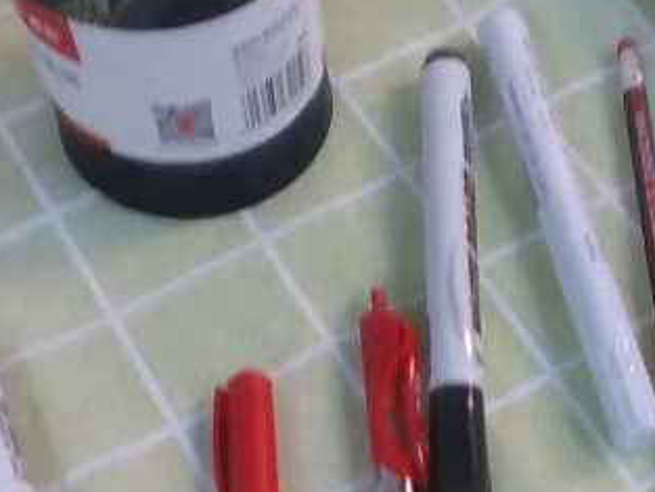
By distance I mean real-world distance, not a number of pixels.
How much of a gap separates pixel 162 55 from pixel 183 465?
0.106m

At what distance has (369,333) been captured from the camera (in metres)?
0.345

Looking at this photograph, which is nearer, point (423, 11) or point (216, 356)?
point (216, 356)

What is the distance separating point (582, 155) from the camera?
383mm

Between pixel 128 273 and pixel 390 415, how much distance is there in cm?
9.1

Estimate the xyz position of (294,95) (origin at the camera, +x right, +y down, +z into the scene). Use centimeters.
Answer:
(-0.9, -4.2, 35.6)

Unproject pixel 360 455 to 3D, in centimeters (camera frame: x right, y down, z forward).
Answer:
(0.9, 5.6, 33.4)

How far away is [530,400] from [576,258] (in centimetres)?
4.2

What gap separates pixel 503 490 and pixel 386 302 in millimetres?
63

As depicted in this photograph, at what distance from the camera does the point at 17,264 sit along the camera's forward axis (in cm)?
37.4

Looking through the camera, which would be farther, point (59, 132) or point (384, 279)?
point (59, 132)

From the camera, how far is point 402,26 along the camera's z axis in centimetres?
41.5

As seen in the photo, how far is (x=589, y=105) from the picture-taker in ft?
1.289

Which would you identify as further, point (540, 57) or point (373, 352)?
point (540, 57)

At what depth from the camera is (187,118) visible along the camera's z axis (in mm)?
339

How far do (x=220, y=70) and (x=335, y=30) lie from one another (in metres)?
0.097

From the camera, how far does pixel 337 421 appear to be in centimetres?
34.0

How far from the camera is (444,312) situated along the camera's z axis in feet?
1.117

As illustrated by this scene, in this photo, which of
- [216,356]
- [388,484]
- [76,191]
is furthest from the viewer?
[76,191]

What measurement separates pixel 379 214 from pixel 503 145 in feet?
0.148

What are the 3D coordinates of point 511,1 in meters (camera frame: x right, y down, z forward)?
(0.060, -0.080, 0.418)

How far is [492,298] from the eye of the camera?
358 millimetres

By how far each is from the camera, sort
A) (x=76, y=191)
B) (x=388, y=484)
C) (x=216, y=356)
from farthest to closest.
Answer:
(x=76, y=191)
(x=216, y=356)
(x=388, y=484)
